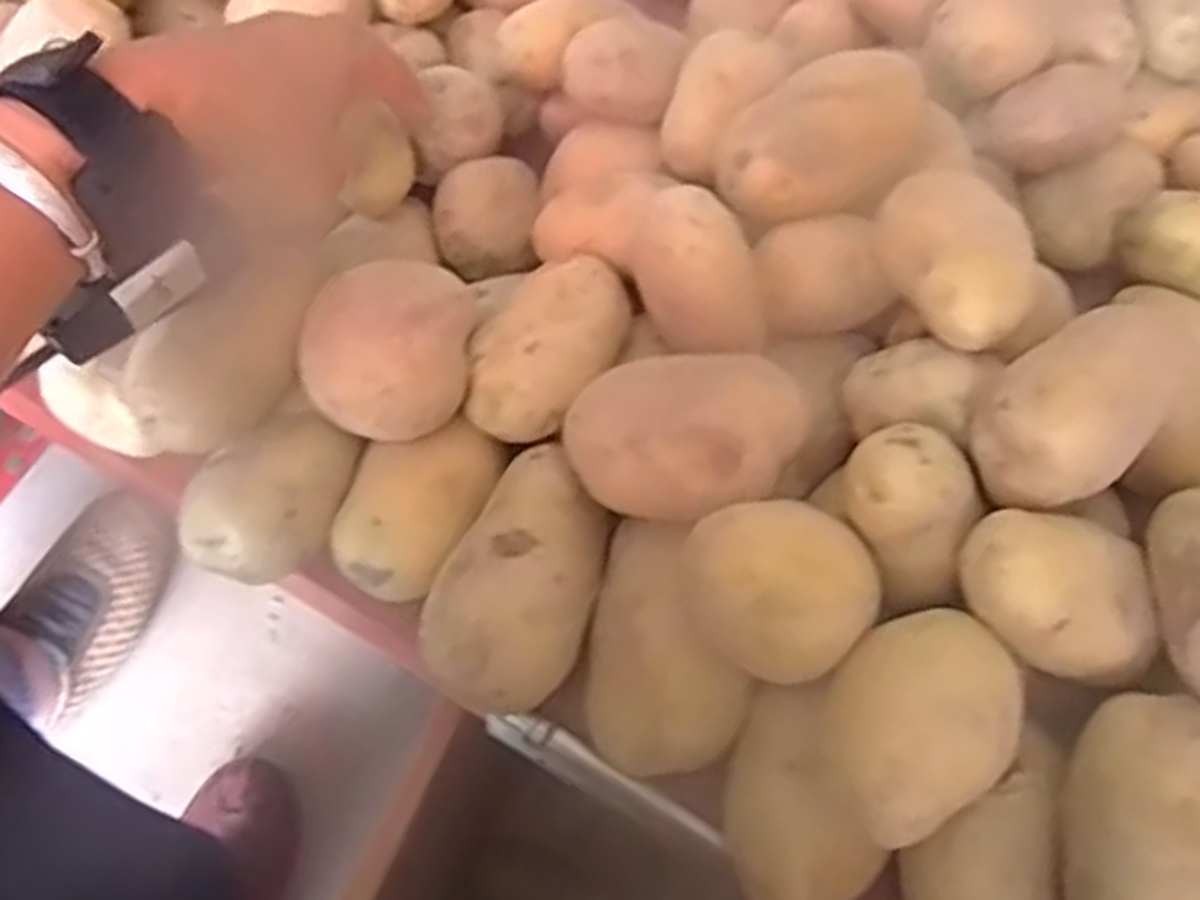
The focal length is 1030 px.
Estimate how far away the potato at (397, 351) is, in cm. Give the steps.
Edge pixels: (388, 258), (388, 443)
Physical span ≈ 6.8 cm
Apparent span = 443 - 258 = 185 px
Distance from the camera = focal length * physical span / apparent span = 1030 * 6.8 / 185 = 37.9 cm
